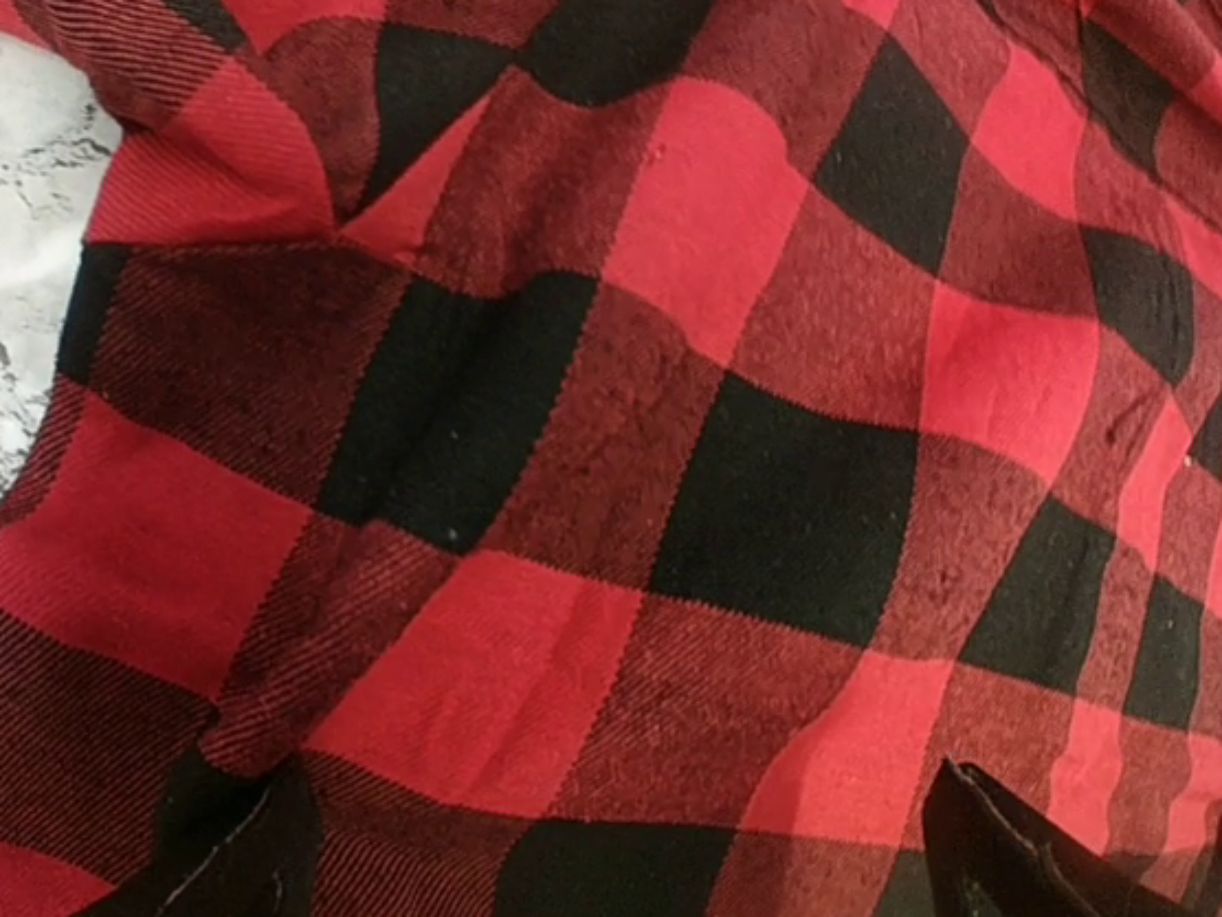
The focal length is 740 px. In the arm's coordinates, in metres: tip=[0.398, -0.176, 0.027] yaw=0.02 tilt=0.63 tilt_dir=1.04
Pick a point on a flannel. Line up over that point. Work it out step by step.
Flannel: pixel (680, 372)
Going straight down, the gripper lands at: (583, 782)
Error right in the picture ≈ 0.016 m
Error up in the picture ≈ 0.065 m
Picture right, in the arm's axes = (cos(yaw), sin(yaw)) = (cos(0.02), sin(0.02)) = (1.000, 0.020)
Picture up, in the arm's axes = (-sin(yaw), cos(yaw)) = (-0.020, 1.000)
Move = error right · picture right + error up · picture up = 0.016 · (1.000, 0.020) + 0.065 · (-0.020, 1.000) = (0.015, 0.065) m
Target = tip + move = (0.398, -0.176) + (0.015, 0.065) = (0.413, -0.111) m
Length of the move = √(0.015² + 0.065²) = 0.067 m
Lined up before moving (within 0.02 m)? 0.067 ≥ 0.02, so no
